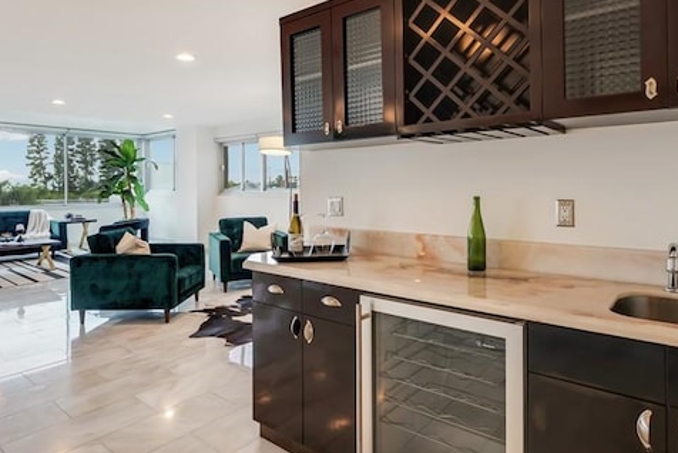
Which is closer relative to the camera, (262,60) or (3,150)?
(262,60)

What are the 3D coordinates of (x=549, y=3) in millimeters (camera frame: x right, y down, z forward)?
(753, -798, 1635)

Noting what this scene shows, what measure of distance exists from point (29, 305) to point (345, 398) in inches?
187

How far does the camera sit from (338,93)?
2.30 meters

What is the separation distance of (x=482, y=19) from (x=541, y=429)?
1.52 metres

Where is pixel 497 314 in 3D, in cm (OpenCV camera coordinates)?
(53, 29, 152)

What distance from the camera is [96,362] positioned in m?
3.55

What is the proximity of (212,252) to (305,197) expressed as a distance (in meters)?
3.54

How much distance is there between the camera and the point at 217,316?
472cm

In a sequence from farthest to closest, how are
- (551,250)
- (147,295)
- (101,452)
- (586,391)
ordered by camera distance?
1. (147,295)
2. (101,452)
3. (551,250)
4. (586,391)

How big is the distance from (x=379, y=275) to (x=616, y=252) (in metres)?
0.96

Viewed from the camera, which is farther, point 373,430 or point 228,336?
point 228,336

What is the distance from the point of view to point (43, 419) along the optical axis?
270 centimetres

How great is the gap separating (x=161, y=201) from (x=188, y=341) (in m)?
6.39

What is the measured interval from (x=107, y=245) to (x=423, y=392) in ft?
12.9

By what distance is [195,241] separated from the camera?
27.9ft

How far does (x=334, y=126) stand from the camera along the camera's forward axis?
233cm

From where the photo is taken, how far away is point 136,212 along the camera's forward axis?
10.3m

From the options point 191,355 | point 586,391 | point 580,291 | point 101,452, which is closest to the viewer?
point 586,391

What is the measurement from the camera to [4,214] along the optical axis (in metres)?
8.38

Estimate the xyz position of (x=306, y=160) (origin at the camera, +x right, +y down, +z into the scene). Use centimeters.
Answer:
(-20, -42, 299)

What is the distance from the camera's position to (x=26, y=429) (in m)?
2.59
